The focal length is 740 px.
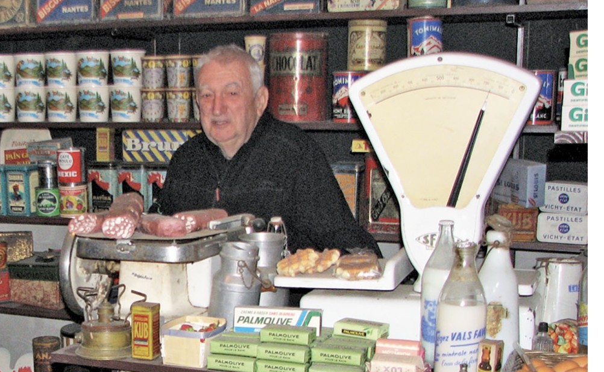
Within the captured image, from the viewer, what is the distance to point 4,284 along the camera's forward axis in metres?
3.20

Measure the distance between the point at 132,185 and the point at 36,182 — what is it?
48 cm

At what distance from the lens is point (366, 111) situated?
5.27 feet

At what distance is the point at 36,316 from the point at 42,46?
4.30 feet

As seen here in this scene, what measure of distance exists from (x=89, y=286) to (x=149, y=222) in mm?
196

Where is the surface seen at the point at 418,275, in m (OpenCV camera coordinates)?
(0.25, 0.19, 1.61)

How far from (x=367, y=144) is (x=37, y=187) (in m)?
1.44

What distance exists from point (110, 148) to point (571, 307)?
6.93 feet

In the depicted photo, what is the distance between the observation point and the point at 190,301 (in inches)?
63.1

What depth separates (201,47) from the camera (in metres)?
3.33

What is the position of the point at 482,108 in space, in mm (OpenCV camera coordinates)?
(368, -157, 1526)

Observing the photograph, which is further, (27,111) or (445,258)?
(27,111)

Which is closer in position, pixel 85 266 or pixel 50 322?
pixel 85 266

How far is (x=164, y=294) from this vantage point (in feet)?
5.05

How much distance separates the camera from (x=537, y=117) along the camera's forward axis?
2543 millimetres

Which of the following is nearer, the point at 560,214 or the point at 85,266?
the point at 85,266

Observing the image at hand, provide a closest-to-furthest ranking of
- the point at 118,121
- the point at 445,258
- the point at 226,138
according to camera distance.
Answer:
the point at 445,258, the point at 226,138, the point at 118,121

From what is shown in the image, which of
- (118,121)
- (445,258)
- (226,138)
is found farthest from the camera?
(118,121)

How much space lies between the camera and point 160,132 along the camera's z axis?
10.0 feet

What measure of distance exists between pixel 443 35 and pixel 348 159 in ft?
2.07

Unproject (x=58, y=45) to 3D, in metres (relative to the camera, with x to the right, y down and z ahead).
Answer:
(-1.17, -0.67, 3.50)

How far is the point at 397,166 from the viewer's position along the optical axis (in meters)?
1.59

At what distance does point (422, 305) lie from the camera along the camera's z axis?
1389 mm
